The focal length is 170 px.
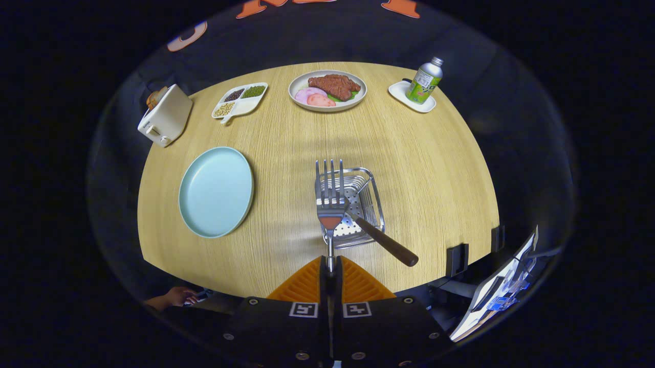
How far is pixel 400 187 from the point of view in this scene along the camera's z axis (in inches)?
12.19

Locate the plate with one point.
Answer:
(215, 191)

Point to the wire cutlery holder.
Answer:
(352, 204)

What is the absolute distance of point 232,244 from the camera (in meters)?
0.279

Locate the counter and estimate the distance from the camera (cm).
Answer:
[419, 168], 32.3 cm

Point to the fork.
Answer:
(331, 198)

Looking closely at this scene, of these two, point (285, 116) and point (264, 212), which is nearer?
point (264, 212)

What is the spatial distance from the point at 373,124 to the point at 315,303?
39.1 cm

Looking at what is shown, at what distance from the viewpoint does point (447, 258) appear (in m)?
0.266

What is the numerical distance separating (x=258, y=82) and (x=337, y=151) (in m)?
0.445

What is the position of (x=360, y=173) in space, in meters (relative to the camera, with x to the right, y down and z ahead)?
(0.054, -0.038, 0.315)

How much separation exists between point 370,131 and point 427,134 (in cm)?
15.5

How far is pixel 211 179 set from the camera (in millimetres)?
303

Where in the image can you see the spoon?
[381, 238]

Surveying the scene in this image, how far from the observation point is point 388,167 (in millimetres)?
321

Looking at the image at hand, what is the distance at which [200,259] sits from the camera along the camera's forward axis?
0.266m

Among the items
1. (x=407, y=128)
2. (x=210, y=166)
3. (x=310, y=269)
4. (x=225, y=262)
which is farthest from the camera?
(x=407, y=128)

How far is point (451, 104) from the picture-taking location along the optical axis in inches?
16.05

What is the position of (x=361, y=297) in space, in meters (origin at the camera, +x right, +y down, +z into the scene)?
(0.017, 0.071, 0.077)

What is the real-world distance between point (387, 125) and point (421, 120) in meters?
0.114

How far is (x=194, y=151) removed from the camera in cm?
33.7
